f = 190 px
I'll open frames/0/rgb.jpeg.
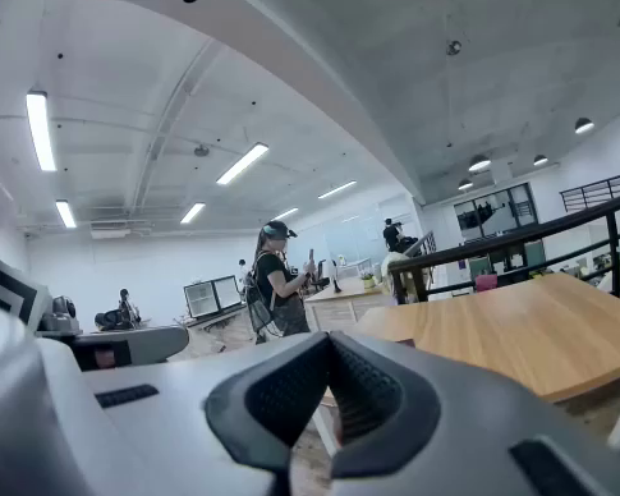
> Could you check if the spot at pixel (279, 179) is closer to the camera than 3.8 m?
no
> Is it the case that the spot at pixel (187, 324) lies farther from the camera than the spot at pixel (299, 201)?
no
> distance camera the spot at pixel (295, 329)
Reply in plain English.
That's 1.40 m.
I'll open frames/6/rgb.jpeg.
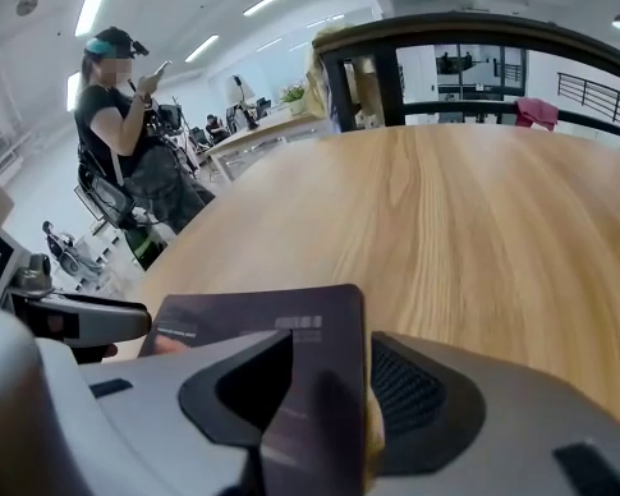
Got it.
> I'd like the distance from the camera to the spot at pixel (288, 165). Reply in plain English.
It's roughly 0.38 m from the lens.
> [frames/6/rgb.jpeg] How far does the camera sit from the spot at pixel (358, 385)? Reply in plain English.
It's about 0.10 m away.
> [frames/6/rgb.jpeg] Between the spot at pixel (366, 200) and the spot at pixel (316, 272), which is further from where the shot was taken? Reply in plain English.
It would be the spot at pixel (366, 200).
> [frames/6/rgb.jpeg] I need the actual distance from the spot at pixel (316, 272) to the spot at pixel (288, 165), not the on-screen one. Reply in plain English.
They're about 0.29 m apart.
